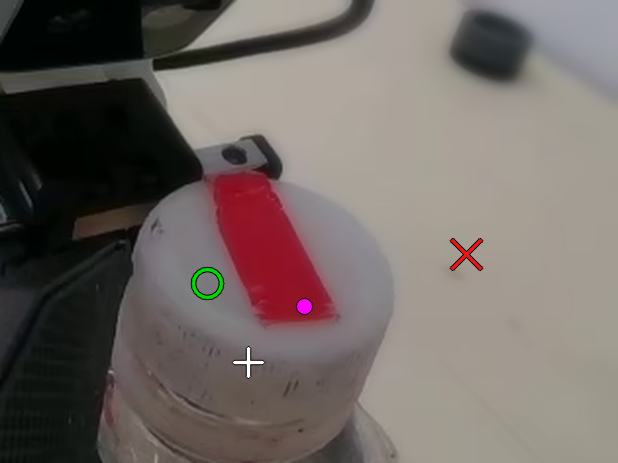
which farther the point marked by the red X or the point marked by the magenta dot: The point marked by the red X.
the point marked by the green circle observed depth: 12.0 centimetres.
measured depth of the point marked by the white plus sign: 11.3 centimetres.
